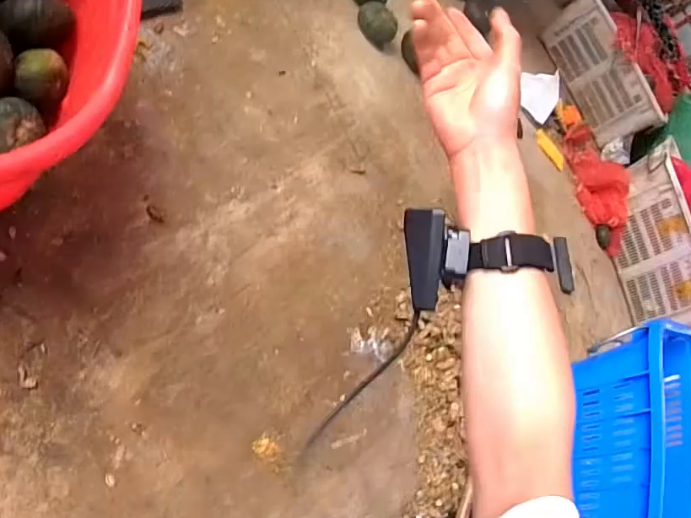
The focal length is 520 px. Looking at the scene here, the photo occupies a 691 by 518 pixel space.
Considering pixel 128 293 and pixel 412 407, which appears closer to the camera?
pixel 128 293

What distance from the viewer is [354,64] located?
3.380 feet

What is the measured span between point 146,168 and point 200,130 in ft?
0.394

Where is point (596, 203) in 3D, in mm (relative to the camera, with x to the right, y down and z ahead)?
(886, -151, 1650)

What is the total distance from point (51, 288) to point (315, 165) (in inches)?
18.90

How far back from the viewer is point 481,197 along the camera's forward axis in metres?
0.365

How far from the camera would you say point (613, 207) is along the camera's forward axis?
5.365ft

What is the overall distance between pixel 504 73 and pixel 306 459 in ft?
1.830

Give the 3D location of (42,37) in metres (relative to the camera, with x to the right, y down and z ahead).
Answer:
(-0.350, -0.259, 0.495)

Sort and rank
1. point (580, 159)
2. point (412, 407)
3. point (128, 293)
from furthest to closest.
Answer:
point (580, 159)
point (412, 407)
point (128, 293)

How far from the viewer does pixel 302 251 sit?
31.42 inches

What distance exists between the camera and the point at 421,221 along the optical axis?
1.170 feet

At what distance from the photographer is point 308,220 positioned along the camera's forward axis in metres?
0.821

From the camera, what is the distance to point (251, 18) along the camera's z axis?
87.6cm

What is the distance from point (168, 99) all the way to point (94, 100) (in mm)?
349

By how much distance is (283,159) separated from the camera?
820 mm

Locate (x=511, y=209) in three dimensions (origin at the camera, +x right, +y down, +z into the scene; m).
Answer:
(0.119, -0.031, 0.355)

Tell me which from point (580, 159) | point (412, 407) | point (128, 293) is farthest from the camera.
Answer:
point (580, 159)

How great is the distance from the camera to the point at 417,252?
1.174ft

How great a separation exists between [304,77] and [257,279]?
0.412m

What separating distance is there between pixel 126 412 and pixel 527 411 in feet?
1.454

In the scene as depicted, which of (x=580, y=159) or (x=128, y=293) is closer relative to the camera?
(x=128, y=293)
